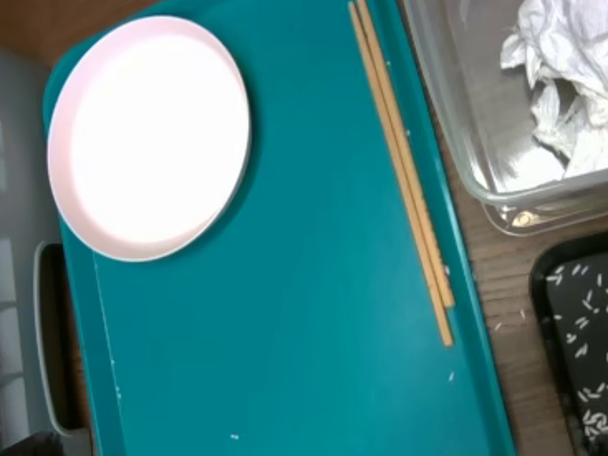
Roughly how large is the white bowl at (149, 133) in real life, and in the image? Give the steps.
Real size ≈ 18.7 cm
Edges: (149, 19), (149, 259)
Size in the image = 259 - 19 = 240 px
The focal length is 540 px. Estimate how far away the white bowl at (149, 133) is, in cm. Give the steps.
Depth = focal length · real size / size in the image = 540 · 18.7 / 240 = 42.1 cm
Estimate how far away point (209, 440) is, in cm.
39.5
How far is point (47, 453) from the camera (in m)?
0.089
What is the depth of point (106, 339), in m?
0.432
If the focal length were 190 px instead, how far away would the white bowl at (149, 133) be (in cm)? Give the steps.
Depth = focal length · real size / size in the image = 190 · 18.7 / 240 = 14.8 cm
